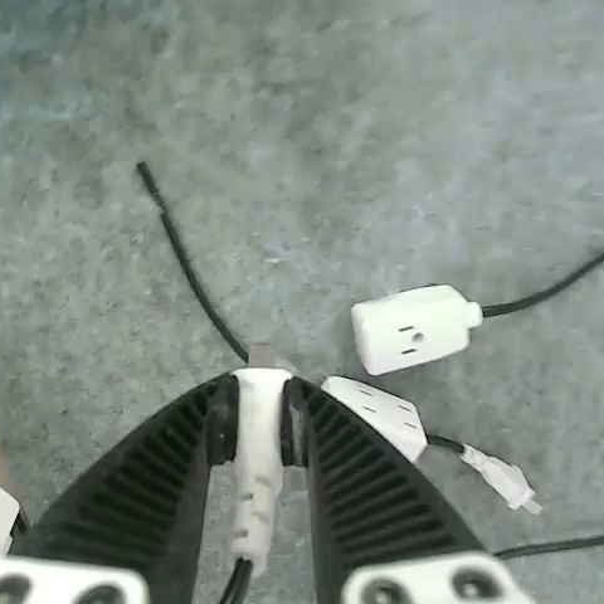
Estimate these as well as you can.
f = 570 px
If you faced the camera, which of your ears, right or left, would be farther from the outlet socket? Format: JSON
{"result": "right"}
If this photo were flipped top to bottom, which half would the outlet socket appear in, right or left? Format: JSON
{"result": "right"}
